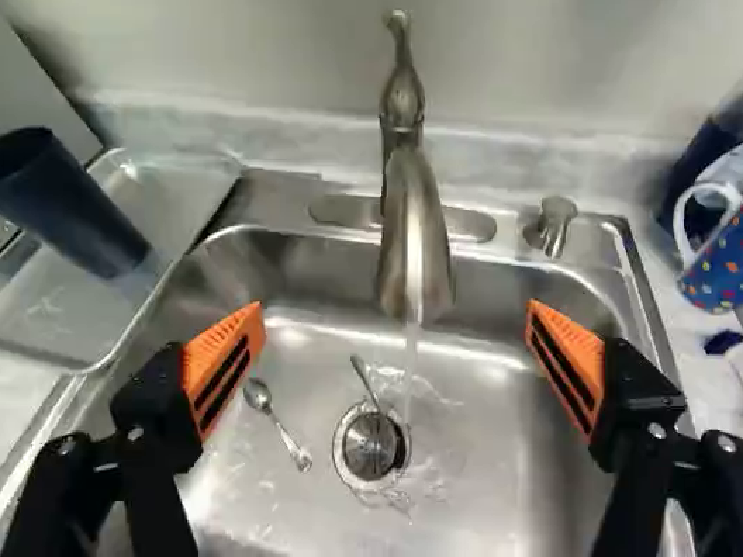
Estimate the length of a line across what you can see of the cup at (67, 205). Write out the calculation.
Real size ≈ 8.4 cm
Endpoints: (43, 242), (89, 175)
Apparent size = √((89 - 43)² + (242 - 175)²) = 81 px
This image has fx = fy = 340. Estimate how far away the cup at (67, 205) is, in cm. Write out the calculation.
Depth = focal length × real size / apparent size = 340 × 8.4 / 81 = 35.3 cm
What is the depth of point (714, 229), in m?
0.353
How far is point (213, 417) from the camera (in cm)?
13.4
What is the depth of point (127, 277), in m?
0.410
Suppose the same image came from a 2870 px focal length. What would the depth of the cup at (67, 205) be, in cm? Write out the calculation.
Depth = focal length × real size / apparent size = 2870 × 8.4 / 81 = 297.6 cm
